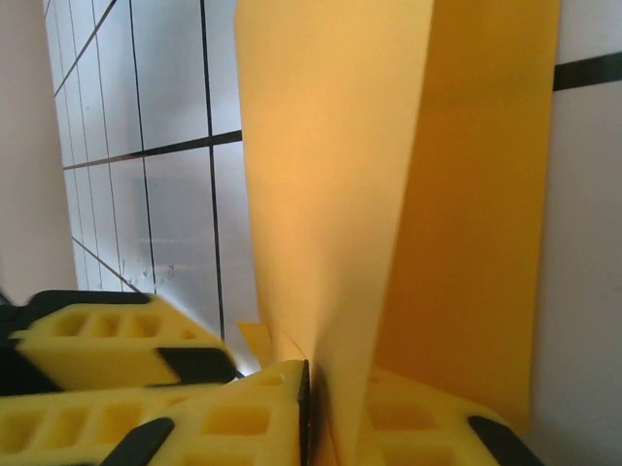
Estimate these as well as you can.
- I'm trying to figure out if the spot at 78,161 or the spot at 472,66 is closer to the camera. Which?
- It's the spot at 472,66.
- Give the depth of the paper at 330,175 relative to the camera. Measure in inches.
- The paper at 330,175 sits about 3.2 in away.
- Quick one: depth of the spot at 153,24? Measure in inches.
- Depth: 7.8 in.
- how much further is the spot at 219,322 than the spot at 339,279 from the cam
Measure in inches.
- My estimate is 3.8 in.
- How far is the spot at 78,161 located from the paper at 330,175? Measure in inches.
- About 17.9 in apart.
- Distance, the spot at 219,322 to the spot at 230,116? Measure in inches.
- Somewhere around 3.6 in.
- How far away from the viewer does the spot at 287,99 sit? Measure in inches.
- Roughly 3.9 in.
